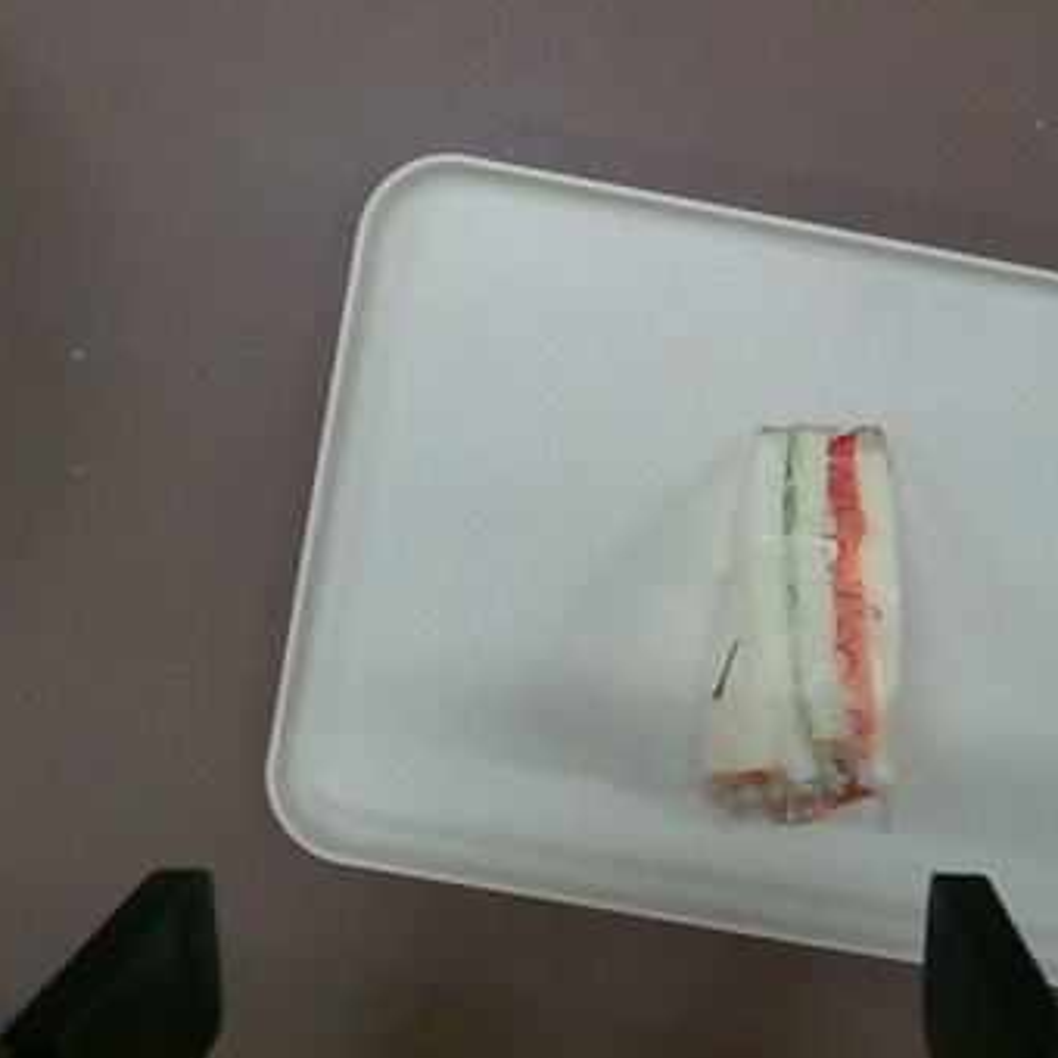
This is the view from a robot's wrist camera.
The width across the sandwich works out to 0.07 m.
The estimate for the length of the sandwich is 0.15 m.
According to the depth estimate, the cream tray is 0.45 m from the camera.
